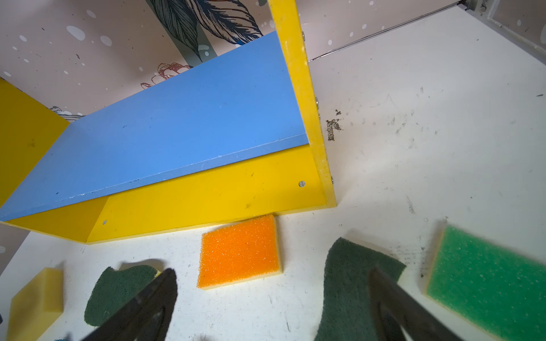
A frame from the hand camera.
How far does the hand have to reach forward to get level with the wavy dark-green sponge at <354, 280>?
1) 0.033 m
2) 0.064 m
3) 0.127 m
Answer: 2)
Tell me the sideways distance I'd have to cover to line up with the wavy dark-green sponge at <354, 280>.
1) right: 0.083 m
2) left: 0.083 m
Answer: 1)
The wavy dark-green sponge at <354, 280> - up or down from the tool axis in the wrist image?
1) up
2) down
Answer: 2)
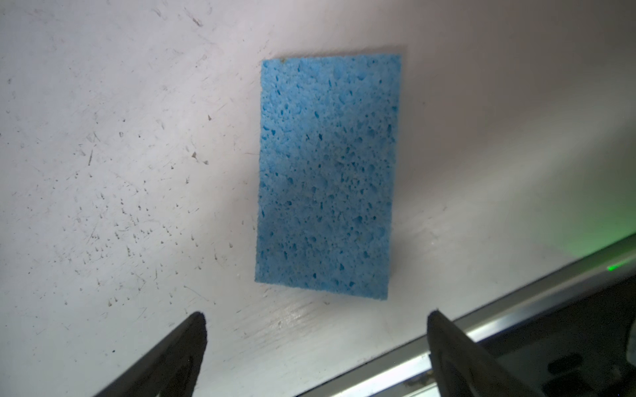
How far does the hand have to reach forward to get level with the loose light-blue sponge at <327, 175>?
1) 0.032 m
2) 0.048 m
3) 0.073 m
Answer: 2)
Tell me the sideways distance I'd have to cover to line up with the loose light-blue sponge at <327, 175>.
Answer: Right: 0.005 m
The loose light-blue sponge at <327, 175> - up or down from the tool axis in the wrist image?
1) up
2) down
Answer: 1)
